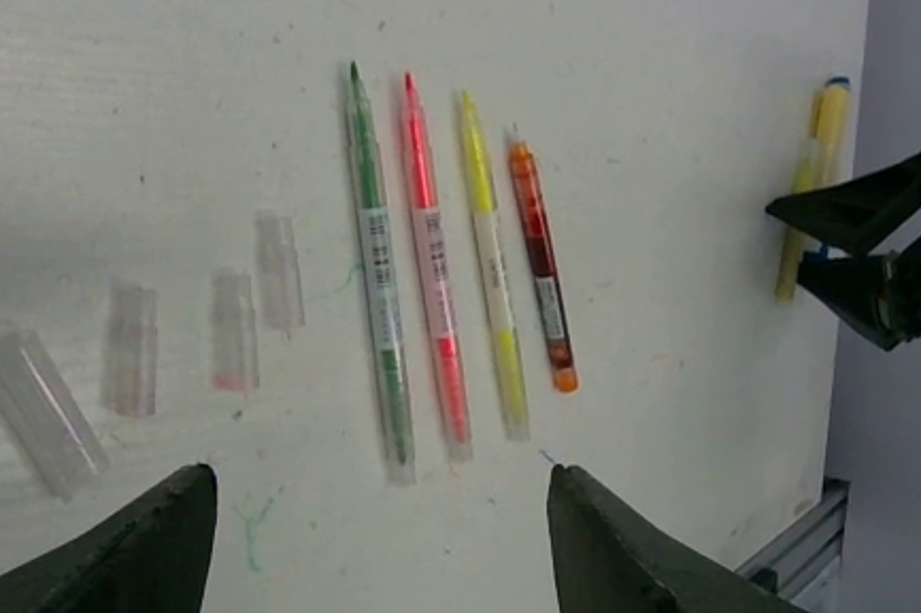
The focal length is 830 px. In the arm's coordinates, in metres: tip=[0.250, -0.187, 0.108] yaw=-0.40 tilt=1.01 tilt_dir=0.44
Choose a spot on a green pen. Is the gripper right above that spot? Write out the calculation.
Green pen: pixel (371, 194)
Where the gripper would land: (116, 391)
Offset right in the picture ≈ 0.087 m
Offset up in the picture ≈ 0.052 m
Picture right, in the arm's axes = (cos(yaw), sin(yaw)) = (cos(-0.40), sin(-0.40)) = (0.921, -0.389)
Picture up, in the arm's axes = (-sin(yaw), cos(yaw)) = (0.389, 0.921)
Move = offset right × picture right + offset up × picture up = 0.087 × (0.921, -0.389) + 0.052 × (0.389, 0.921) = (0.100, 0.014) m
New position = tip + move = (0.250, -0.187) + (0.100, 0.014) = (0.350, -0.173) m
Distance to move = √(0.100² + 0.014²) = 0.101 m
Lined up (within 0.02 m)? 0.101 ≥ 0.02, so no
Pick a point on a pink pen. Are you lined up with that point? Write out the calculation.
Pink pen: pixel (417, 164)
Where the gripper would land: (116, 391)
Offset right in the picture ≈ 0.108 m
Offset up in the picture ≈ 0.062 m
Picture right, in the arm's axes = (cos(yaw), sin(yaw)) = (cos(-0.40), sin(-0.40)) = (0.921, -0.389)
Picture up, in the arm's axes = (-sin(yaw), cos(yaw)) = (0.389, 0.921)
Move = offset right × picture right + offset up × picture up = 0.108 × (0.921, -0.389) + 0.062 × (0.389, 0.921) = (0.124, 0.015) m
New position = tip + move = (0.250, -0.187) + (0.124, 0.015) = (0.374, -0.172) m
Distance to move = √(0.124² + 0.015²) = 0.125 m
Lined up (within 0.02 m)? 0.125 ≥ 0.02, so no
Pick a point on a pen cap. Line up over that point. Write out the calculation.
Pen cap: pixel (277, 250)
Where the gripper would land: (116, 391)
Offset right in the picture ≈ 0.050 m
Offset up in the picture ≈ 0.035 m
Picture right, in the arm's axes = (cos(yaw), sin(yaw)) = (cos(-0.40), sin(-0.40)) = (0.921, -0.389)
Picture up, in the arm's axes = (-sin(yaw), cos(yaw)) = (0.389, 0.921)
Move = offset right × picture right + offset up × picture up = 0.050 × (0.921, -0.389) + 0.035 × (0.389, 0.921) = (0.060, 0.013) m
New position = tip + move = (0.250, -0.187) + (0.060, 0.013) = (0.310, -0.174) m
Distance to move = √(0.060² + 0.013²) = 0.061 m
Lined up before the move (within 0.02 m)? 0.061 ≥ 0.02, so no
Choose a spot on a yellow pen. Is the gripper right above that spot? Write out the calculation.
Yellow pen: pixel (475, 147)
Where the gripper would land: (116, 391)
Offset right in the picture ≈ 0.140 m
Offset up in the picture ≈ 0.070 m
Picture right, in the arm's axes = (cos(yaw), sin(yaw)) = (cos(-0.40), sin(-0.40)) = (0.921, -0.389)
Picture up, in the arm's axes = (-sin(yaw), cos(yaw)) = (0.389, 0.921)
Move = offset right × picture right + offset up × picture up = 0.140 × (0.921, -0.389) + 0.070 × (0.389, 0.921) = (0.156, 0.010) m
New position = tip + move = (0.250, -0.187) + (0.156, 0.010) = (0.406, -0.177) m
Distance to move = √(0.156² + 0.010²) = 0.156 m
Lined up (within 0.02 m)? 0.156 ≥ 0.02, so no
